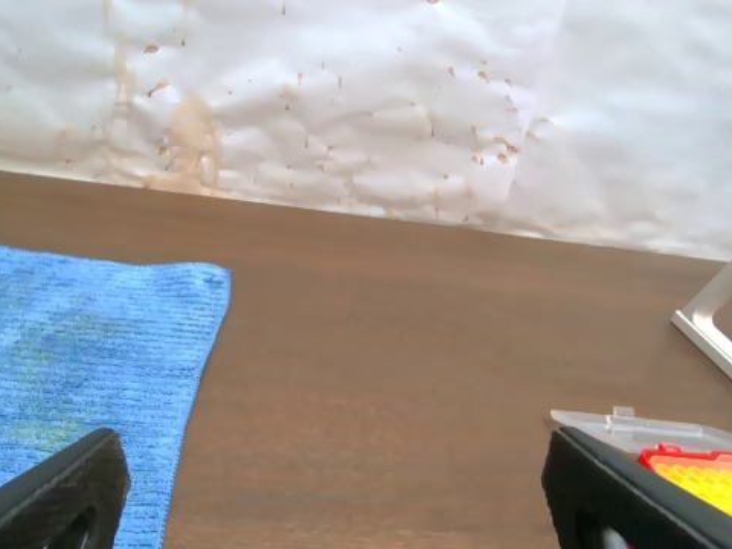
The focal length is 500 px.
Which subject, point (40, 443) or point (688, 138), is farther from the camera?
point (688, 138)

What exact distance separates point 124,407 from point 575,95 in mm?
569

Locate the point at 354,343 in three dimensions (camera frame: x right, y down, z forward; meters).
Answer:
(-0.010, 0.056, 0.399)

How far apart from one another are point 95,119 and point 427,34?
382mm

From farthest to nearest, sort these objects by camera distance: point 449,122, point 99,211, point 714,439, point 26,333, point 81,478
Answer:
point 449,122 → point 99,211 → point 714,439 → point 26,333 → point 81,478

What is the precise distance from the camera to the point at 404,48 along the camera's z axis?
0.544m

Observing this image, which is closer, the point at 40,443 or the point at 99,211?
the point at 40,443

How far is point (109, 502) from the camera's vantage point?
0.090 m

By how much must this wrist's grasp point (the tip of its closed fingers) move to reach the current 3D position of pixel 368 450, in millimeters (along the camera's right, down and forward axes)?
(9, 74, 214)

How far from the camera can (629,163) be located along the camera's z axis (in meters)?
0.638

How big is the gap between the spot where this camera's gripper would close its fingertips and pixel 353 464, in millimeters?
219

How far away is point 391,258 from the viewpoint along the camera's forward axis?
538 mm

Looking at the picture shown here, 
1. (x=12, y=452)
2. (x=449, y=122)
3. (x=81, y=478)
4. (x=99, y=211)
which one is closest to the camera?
(x=81, y=478)

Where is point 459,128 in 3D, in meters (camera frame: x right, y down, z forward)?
(0.108, -0.171, 0.591)

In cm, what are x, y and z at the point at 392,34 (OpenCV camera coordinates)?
(2.8, -25.9, 53.7)

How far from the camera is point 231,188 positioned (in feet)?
1.942

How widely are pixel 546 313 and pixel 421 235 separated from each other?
6.74 inches

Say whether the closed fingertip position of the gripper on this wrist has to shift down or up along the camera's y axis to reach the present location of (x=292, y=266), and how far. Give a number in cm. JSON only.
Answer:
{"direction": "up", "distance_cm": 4.4}

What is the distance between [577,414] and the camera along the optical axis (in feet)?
1.243

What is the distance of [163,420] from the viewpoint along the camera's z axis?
293mm

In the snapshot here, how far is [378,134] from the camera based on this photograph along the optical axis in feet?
1.913

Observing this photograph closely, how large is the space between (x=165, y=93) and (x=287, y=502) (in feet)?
1.504

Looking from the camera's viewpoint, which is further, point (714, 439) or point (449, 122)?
point (449, 122)

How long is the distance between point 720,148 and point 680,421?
1.348 feet

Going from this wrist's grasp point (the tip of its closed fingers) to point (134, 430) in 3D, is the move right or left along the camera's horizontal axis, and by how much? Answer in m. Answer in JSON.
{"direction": "left", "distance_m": 0.129}

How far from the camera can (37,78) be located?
1.670 ft

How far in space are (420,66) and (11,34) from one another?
1.437 feet
